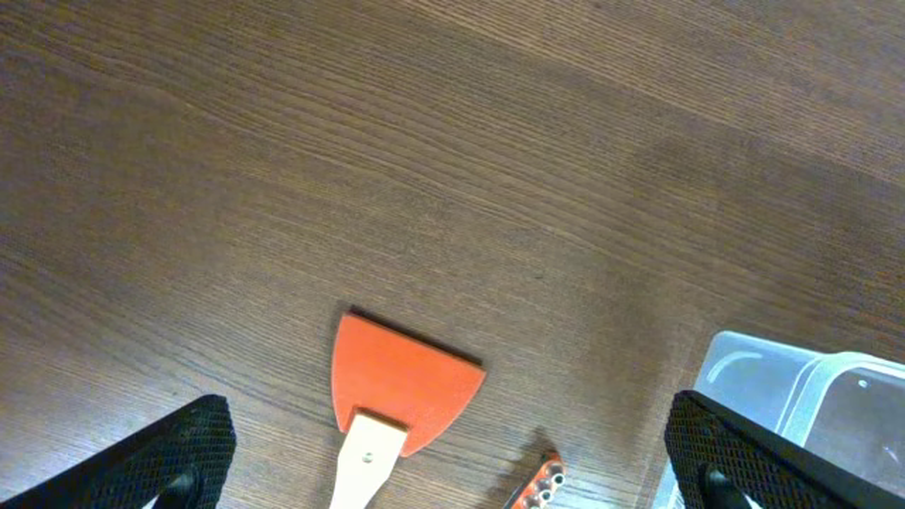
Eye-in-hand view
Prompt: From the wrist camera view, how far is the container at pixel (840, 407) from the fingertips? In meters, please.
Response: 0.338

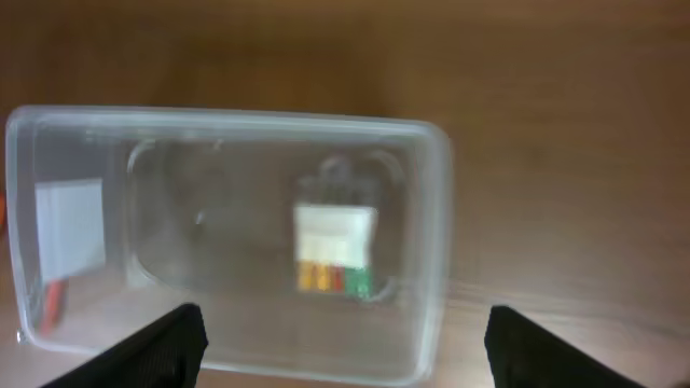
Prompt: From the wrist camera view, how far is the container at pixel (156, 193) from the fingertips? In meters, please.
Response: 0.326

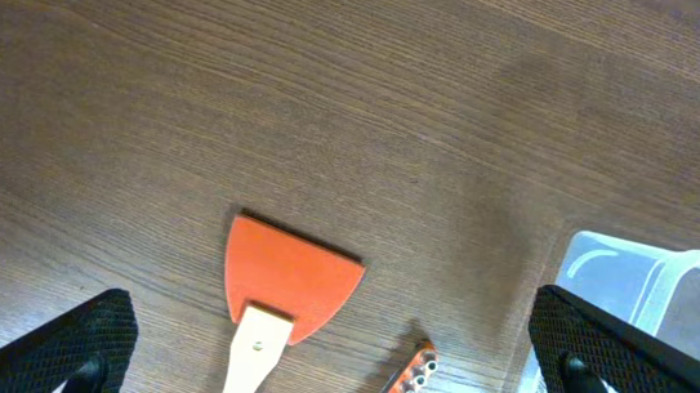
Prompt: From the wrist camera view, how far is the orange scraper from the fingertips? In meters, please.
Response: 0.205

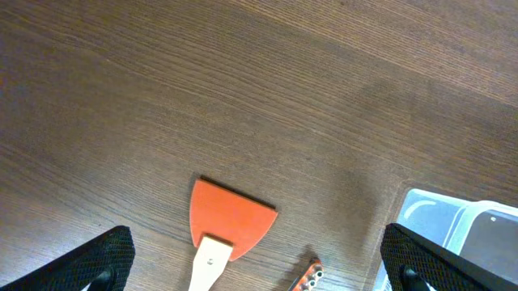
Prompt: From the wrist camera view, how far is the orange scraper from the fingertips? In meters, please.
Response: 0.205

